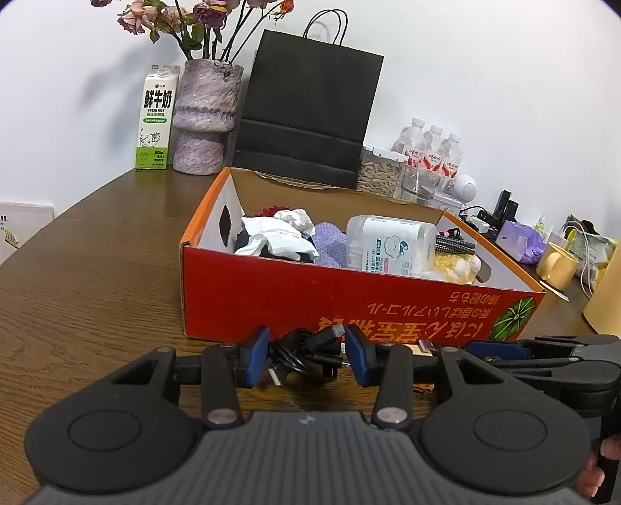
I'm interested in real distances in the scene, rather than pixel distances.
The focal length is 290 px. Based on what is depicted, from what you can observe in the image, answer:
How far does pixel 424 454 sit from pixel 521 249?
69.6 centimetres

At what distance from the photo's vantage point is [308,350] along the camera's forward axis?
6.02 inches

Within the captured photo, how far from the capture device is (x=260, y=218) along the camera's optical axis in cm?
24.8

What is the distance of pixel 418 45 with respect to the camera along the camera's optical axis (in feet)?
1.834

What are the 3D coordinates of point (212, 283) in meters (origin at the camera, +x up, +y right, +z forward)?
(-0.014, -0.056, 0.163)

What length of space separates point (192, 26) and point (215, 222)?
0.506m

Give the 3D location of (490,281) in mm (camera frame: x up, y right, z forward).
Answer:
(-26, 223, 304)

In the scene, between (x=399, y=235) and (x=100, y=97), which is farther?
(x=100, y=97)

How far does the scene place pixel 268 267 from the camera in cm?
16.1

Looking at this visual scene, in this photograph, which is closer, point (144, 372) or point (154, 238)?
point (144, 372)

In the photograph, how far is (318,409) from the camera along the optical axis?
162mm

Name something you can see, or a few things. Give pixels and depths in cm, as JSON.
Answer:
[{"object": "purple vase", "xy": [204, 121], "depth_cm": 49.6}, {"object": "yellow mug", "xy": [557, 264], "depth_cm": 46.0}, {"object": "milk carton", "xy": [155, 117], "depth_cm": 49.5}, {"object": "red cardboard box", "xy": [349, 303], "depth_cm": 18.3}, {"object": "black paper bag", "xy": [311, 109], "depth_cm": 53.0}]

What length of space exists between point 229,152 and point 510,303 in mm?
603

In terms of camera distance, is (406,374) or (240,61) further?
(240,61)

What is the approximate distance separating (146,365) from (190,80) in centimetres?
56.5

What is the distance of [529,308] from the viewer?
0.747 ft

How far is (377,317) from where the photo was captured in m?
0.194

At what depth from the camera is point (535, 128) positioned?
68.7cm
